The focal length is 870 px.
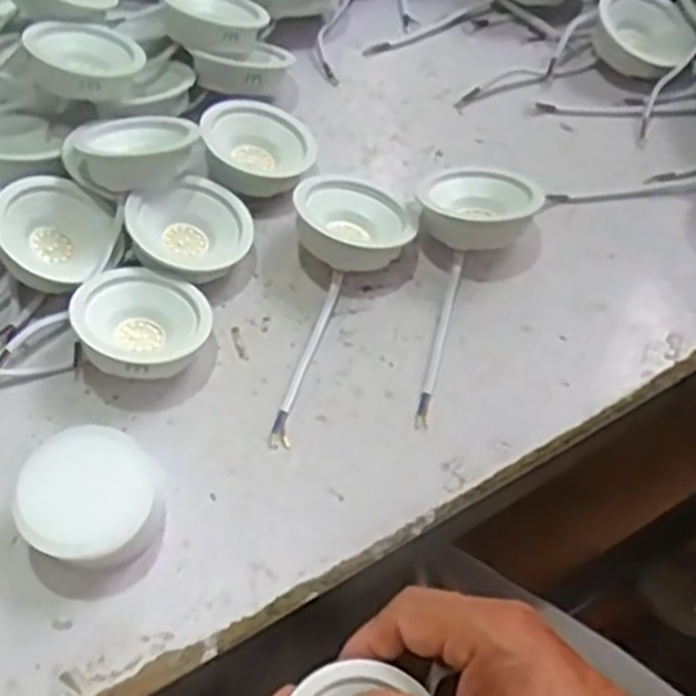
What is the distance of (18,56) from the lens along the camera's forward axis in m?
0.532

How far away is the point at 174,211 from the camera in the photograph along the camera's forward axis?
1.650ft

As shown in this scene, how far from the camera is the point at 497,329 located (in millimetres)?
485

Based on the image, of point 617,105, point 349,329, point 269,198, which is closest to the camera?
point 349,329

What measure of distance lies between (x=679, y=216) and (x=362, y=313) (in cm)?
20.6

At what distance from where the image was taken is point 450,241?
19.33 inches

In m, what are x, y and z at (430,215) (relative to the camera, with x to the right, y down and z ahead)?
(0.046, -0.074, 0.488)

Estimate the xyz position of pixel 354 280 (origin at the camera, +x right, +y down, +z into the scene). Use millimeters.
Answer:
(4, -39, 499)

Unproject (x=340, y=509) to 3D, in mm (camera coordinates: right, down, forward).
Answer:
(-4, 78, 420)

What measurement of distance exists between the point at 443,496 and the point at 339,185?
19.6 cm

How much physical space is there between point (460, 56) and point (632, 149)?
0.137 m

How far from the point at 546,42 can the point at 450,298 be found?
0.251m

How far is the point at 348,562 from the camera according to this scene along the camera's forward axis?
0.404 metres

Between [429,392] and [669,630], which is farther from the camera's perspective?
[669,630]

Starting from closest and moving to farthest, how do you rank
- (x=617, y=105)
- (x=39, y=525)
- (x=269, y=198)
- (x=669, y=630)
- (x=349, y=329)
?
1. (x=39, y=525)
2. (x=349, y=329)
3. (x=269, y=198)
4. (x=617, y=105)
5. (x=669, y=630)

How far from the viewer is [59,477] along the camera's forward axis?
38.8 centimetres

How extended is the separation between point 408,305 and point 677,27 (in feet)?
0.975

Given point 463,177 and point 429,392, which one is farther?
point 463,177

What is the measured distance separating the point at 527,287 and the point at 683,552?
744 mm

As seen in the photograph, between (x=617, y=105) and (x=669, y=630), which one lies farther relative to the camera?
(x=669, y=630)

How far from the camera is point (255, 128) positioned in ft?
1.785

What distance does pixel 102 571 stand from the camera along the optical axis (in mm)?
399

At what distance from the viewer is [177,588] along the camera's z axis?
395 mm
